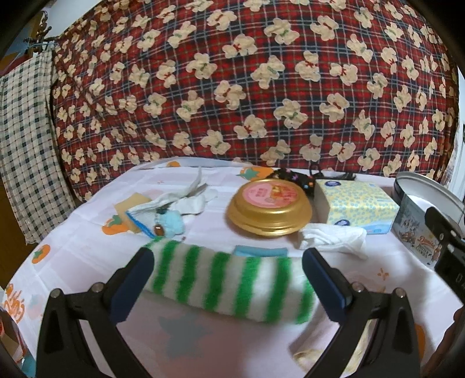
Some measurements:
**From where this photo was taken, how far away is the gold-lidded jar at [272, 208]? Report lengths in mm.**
211 mm

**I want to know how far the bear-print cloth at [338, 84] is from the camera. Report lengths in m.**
0.282 m

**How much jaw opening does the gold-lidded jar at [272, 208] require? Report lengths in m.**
0.117 m

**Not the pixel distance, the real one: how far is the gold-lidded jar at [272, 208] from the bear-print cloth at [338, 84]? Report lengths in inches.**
13.5 in

